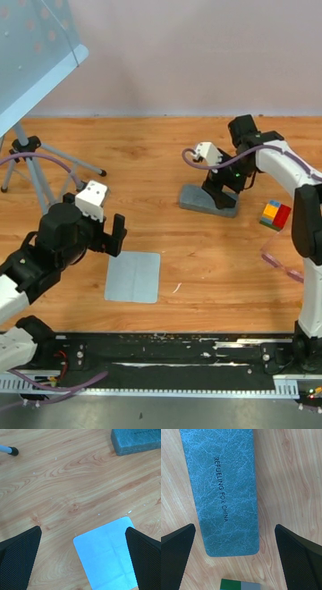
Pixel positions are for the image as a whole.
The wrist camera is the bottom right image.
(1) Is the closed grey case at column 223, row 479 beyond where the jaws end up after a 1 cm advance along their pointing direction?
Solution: yes
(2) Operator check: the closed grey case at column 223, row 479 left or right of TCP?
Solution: left
